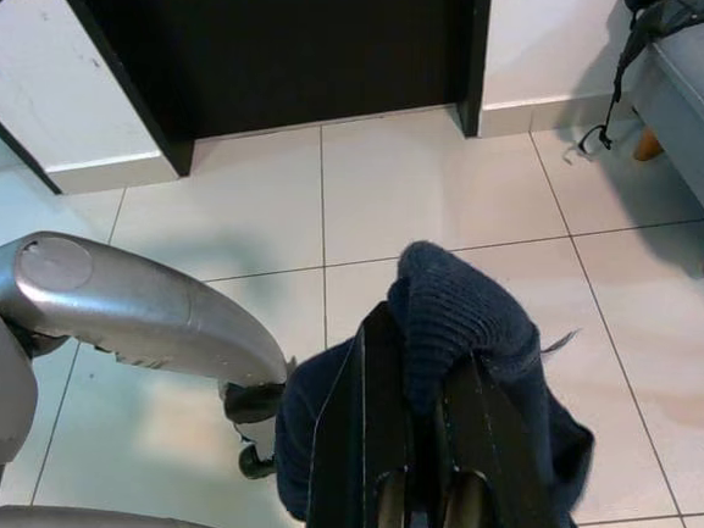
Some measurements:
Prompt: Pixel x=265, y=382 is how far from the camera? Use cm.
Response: 59.0 centimeters

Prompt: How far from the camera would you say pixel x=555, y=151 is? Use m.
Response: 1.227 meters

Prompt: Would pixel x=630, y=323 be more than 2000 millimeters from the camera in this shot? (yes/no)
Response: no

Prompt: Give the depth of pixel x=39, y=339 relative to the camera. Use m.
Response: 0.378 meters

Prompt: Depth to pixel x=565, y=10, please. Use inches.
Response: 40.7 inches

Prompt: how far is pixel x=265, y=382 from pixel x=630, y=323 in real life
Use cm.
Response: 75.2 centimeters

